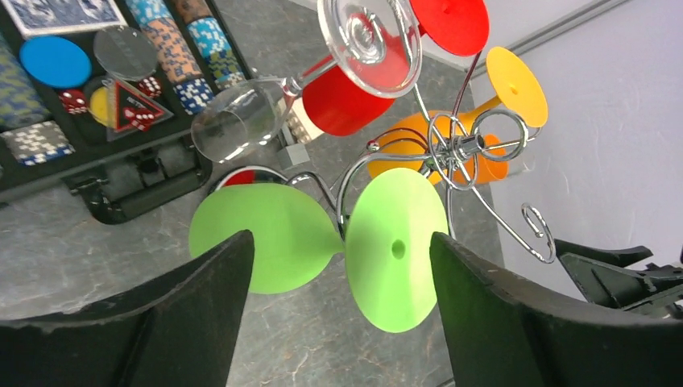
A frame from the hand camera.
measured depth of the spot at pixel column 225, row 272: 11 centimeters
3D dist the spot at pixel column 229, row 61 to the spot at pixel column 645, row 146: 79 centimeters
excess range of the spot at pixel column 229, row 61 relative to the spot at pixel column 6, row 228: 10 centimeters
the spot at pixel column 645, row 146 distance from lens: 69 centimeters
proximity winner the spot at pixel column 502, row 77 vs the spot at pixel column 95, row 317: The spot at pixel column 95, row 317
